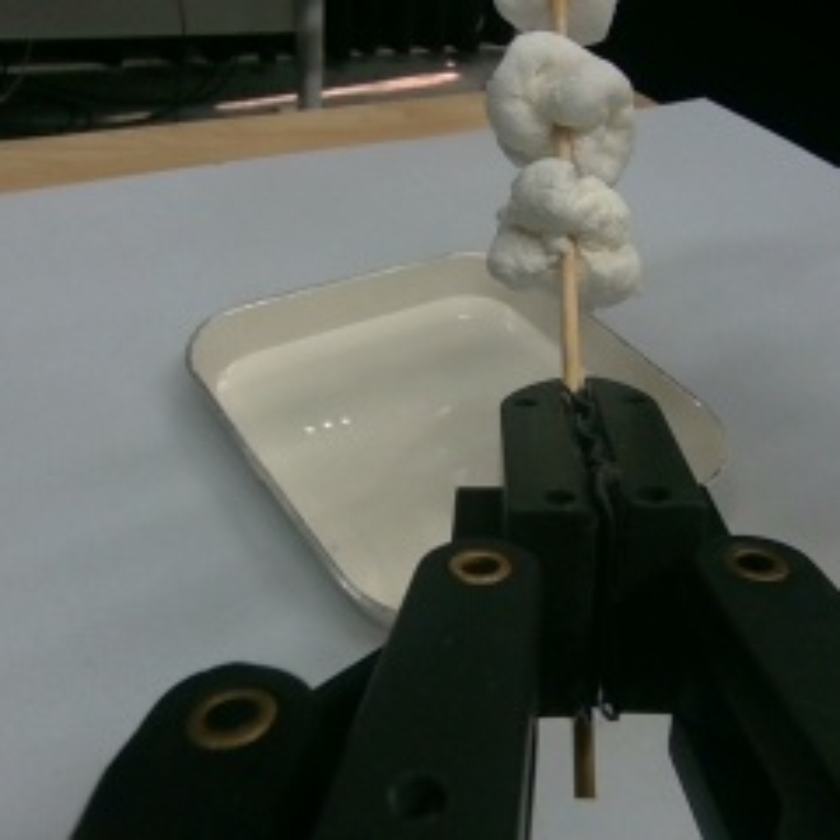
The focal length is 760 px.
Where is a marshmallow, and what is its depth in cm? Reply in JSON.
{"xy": [554, 85], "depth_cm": 10.4}
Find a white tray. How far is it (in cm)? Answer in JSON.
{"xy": [358, 372], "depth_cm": 28.8}
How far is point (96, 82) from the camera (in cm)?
186.5
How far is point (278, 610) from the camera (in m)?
0.210
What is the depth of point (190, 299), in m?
0.305
